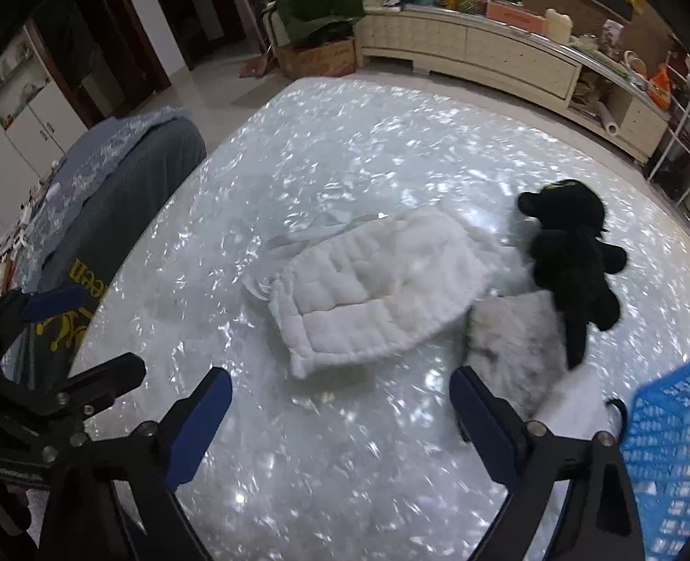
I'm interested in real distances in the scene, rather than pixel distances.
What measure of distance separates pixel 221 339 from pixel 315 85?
37.7 centimetres

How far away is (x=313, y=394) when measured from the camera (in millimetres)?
170

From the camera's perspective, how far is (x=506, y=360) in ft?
0.485

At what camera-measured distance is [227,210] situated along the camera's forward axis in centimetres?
25.0

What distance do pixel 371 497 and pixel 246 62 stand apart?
7.380 ft

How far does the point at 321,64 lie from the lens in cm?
109.7

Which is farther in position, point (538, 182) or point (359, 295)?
point (538, 182)

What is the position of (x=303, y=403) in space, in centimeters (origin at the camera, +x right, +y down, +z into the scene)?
(-2.6, 7.8, 16.8)

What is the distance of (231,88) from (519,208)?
1852 millimetres

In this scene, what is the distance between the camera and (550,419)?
0.115 m

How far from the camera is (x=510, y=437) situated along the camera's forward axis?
61mm

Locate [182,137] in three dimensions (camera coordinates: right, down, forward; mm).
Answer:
(-331, -298, 457)

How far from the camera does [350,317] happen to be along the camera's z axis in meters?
0.167

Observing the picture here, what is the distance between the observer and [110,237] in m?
0.383

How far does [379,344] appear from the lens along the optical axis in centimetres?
15.5

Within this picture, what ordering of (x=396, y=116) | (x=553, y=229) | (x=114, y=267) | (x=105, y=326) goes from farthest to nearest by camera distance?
(x=114, y=267), (x=396, y=116), (x=105, y=326), (x=553, y=229)

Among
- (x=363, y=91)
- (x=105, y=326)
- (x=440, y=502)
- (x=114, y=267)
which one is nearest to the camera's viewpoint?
(x=440, y=502)

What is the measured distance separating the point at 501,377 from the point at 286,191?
0.755 ft

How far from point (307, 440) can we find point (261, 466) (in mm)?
38

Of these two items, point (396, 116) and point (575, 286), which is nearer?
point (575, 286)

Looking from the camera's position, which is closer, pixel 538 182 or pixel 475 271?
pixel 475 271

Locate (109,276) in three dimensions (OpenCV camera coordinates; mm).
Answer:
(-453, -12, 404)

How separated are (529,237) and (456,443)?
173 mm
